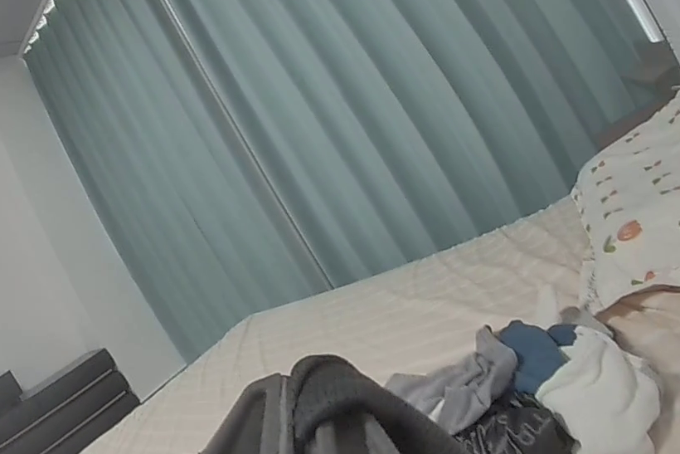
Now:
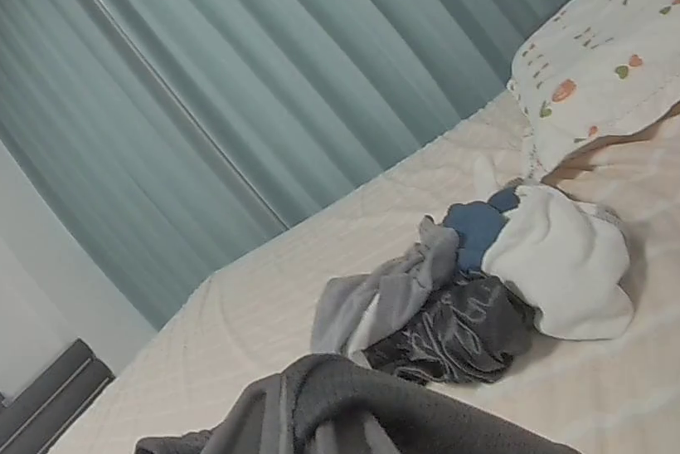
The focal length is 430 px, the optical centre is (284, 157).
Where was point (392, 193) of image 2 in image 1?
[446, 280]
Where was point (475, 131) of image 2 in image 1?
[534, 235]
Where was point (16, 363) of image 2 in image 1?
[38, 361]
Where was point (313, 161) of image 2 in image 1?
[366, 221]
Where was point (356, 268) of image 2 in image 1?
[407, 356]
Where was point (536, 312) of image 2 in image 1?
[576, 443]
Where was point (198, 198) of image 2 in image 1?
[248, 239]
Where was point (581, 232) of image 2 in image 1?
[626, 383]
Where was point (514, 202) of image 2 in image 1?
[571, 338]
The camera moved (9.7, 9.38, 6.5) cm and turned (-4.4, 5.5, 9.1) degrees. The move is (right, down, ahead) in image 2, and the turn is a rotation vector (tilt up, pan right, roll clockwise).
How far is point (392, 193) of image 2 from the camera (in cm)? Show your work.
Match in image 1: (446, 280)
Lens distortion: too large to triangulate
Estimated depth ≈ 116.4 cm
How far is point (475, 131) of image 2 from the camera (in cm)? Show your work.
Match in image 1: (534, 235)
Lens distortion: too large to triangulate
Estimated depth ≈ 105.8 cm
